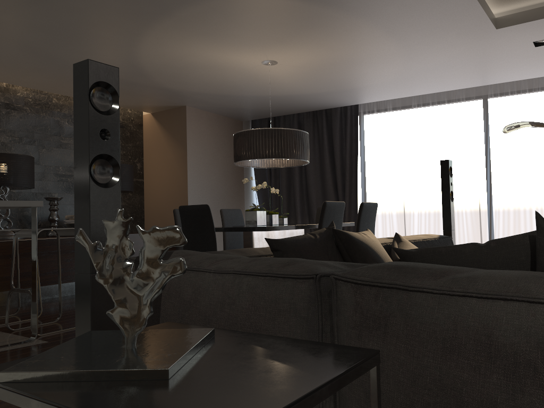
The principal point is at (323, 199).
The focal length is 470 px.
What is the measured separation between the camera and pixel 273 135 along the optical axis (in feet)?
15.1

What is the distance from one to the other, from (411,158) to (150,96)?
3.82m

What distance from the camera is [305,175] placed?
7711 mm

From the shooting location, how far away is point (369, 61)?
508 centimetres

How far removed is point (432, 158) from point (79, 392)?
659cm

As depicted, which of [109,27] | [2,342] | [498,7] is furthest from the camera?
[498,7]

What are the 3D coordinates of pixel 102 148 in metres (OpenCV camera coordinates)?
(-0.61, -0.14, 1.29)

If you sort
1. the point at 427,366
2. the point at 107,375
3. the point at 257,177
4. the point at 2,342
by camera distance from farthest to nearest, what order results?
the point at 257,177, the point at 2,342, the point at 427,366, the point at 107,375

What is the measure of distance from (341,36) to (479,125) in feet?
10.2

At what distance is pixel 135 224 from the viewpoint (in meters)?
7.06

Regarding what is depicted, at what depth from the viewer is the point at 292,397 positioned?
0.67m

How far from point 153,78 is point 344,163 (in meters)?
3.16

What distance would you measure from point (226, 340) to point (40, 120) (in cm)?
614

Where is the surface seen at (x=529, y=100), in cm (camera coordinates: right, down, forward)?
(281, -135, 638)

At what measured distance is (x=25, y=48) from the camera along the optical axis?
441 centimetres

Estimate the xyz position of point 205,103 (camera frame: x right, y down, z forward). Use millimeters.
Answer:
(-1686, -1365, 6680)

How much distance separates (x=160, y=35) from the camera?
4196 millimetres

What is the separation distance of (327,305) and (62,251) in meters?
5.19

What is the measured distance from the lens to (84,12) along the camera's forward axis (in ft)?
12.1

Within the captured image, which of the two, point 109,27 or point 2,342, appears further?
point 109,27

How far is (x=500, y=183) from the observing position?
649cm

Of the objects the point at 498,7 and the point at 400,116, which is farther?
the point at 400,116

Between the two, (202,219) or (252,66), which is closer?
(202,219)
